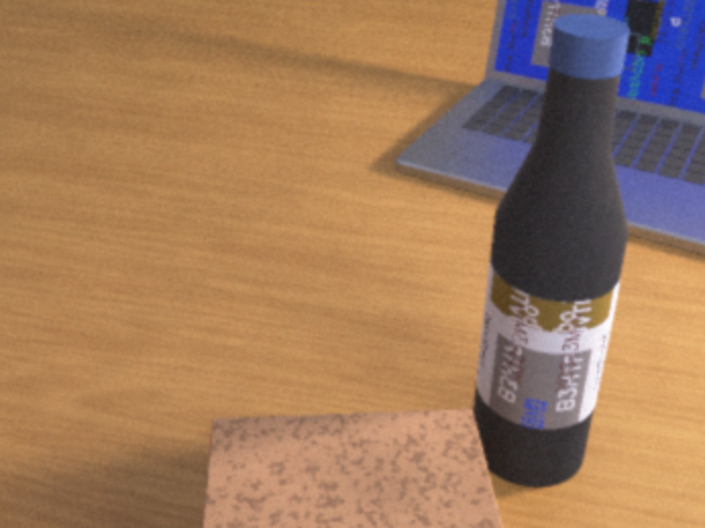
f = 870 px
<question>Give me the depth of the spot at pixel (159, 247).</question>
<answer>62.4 cm.</answer>
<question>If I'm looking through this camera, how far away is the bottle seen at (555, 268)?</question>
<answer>37.8 cm.</answer>
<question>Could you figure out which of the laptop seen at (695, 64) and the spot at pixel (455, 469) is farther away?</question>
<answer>The laptop seen at (695, 64).</answer>
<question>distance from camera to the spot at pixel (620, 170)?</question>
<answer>70.7 cm.</answer>
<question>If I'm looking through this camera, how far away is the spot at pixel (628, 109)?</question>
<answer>80.8 cm.</answer>
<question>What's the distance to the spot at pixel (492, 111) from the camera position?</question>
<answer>79.6 cm.</answer>
